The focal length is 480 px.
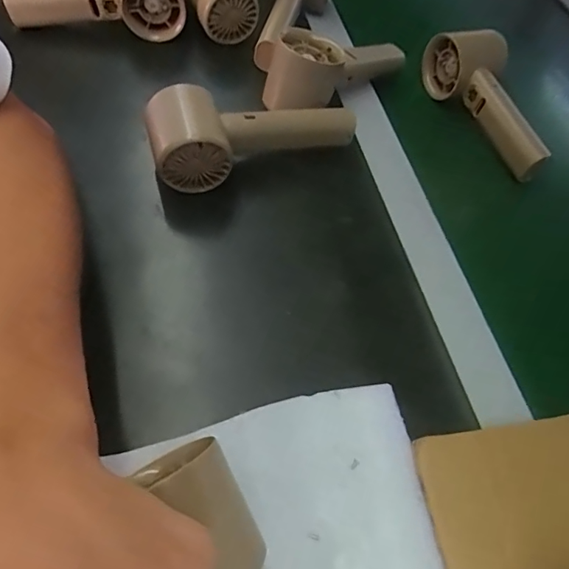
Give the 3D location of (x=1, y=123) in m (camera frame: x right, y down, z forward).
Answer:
(-0.150, -0.086, 0.253)

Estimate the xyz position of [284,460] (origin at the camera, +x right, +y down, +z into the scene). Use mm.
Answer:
(0, 95, 258)

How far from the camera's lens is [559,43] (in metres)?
0.69

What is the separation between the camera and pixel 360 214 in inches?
14.35

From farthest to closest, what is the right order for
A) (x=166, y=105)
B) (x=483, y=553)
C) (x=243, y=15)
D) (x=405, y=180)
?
(x=243, y=15) → (x=405, y=180) → (x=166, y=105) → (x=483, y=553)

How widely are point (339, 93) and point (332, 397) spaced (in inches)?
11.32

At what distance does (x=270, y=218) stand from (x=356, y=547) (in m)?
0.23

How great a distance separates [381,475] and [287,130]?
0.835ft

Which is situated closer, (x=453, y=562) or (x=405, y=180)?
(x=453, y=562)

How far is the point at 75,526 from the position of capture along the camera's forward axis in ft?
0.42

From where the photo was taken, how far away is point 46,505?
0.13 m

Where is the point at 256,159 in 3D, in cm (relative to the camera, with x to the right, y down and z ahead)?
(-2.2, -9.9, 37.7)

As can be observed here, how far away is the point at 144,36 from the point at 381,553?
470 millimetres

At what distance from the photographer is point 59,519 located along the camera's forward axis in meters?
0.13

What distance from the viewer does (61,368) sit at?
0.587ft

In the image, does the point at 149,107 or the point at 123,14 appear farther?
the point at 123,14

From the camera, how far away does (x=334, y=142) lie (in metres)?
0.39

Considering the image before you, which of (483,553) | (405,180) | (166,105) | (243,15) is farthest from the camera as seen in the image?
(243,15)

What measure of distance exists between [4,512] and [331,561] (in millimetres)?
164

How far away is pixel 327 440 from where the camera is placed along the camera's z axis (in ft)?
0.87

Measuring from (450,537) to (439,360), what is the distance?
0.365 ft

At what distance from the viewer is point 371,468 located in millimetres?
258

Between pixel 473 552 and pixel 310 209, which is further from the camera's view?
pixel 310 209
